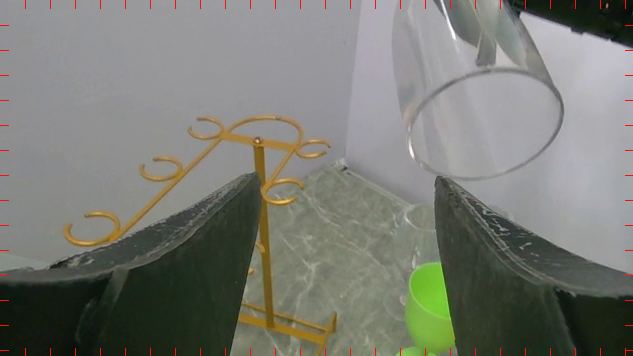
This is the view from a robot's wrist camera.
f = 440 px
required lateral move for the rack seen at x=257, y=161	left
